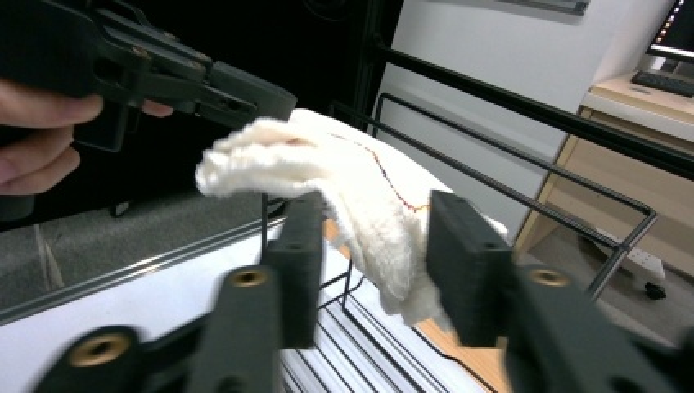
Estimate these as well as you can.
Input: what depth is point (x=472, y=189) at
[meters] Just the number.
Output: 1.473
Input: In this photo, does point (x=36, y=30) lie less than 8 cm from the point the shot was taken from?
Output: no
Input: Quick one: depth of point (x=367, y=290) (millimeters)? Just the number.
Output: 457
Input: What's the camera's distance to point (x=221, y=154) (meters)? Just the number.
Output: 0.155
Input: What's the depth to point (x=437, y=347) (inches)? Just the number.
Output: 15.7
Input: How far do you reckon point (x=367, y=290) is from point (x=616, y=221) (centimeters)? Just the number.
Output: 108.8
